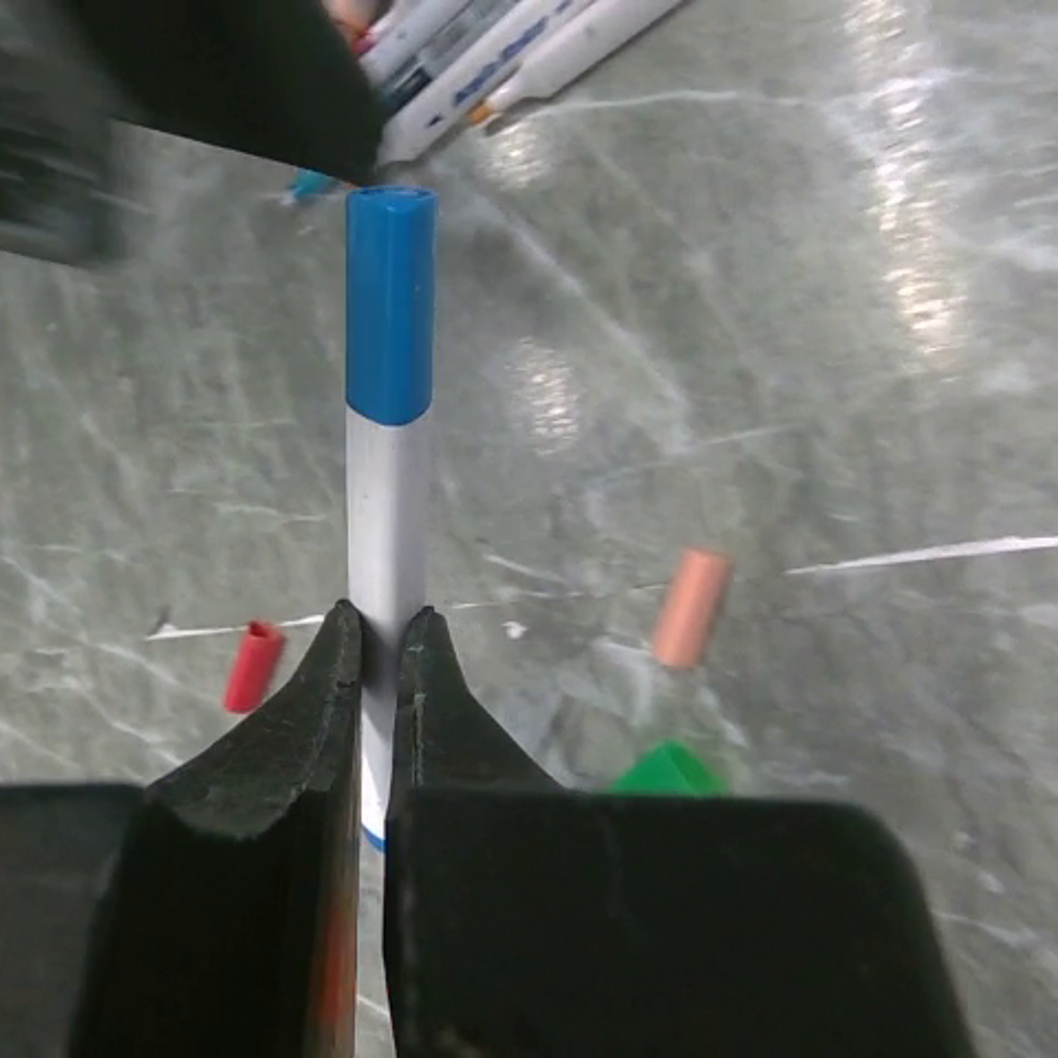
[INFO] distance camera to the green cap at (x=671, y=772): 0.224 m
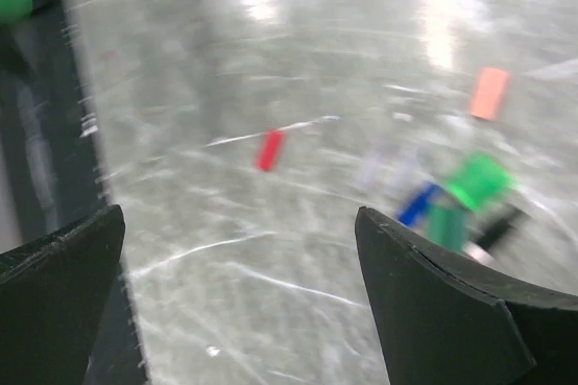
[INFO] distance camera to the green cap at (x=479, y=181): 0.253 m
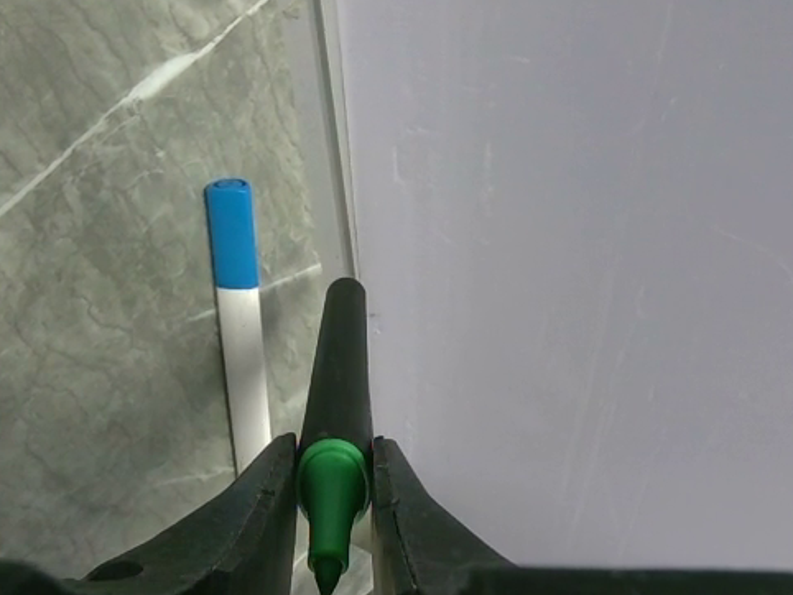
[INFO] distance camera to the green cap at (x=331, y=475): 0.121 m
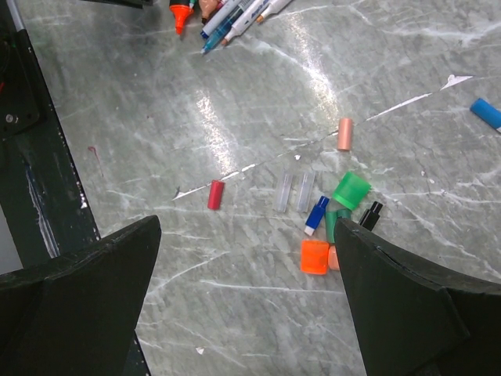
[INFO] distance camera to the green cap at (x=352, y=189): 0.295 m
